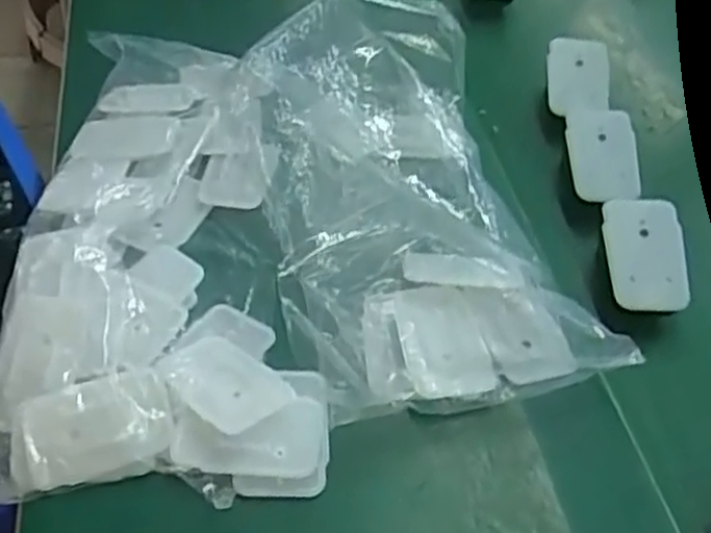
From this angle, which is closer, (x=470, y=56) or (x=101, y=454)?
(x=101, y=454)

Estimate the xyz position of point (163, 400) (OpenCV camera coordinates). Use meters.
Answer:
(-0.092, 0.064, 0.362)

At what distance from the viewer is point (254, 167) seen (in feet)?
1.578

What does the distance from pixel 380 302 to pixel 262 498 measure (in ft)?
0.409

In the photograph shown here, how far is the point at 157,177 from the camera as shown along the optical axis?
47.0 centimetres

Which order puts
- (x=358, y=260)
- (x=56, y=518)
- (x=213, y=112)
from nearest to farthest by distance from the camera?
1. (x=56, y=518)
2. (x=358, y=260)
3. (x=213, y=112)

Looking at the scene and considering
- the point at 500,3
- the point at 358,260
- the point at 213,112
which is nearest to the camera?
the point at 358,260

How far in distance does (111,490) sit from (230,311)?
114mm

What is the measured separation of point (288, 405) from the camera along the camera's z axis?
1.199 ft

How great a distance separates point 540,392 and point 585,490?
0.051 metres

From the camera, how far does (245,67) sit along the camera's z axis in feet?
1.464

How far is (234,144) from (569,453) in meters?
0.279

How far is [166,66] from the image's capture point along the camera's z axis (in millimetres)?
526

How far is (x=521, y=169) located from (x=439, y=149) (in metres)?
0.069

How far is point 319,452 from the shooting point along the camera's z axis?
35.9 cm

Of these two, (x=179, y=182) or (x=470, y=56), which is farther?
(x=470, y=56)

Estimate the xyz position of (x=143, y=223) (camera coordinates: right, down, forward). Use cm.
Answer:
(-12.7, -2.6, 45.0)

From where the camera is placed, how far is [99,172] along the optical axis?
45.0cm

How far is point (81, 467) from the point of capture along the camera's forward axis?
1.159ft

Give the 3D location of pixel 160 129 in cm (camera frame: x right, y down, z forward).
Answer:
(-12.8, -9.0, 49.5)

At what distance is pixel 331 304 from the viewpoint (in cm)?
42.2

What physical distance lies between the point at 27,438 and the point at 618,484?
284 millimetres

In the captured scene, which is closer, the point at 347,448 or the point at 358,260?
the point at 347,448
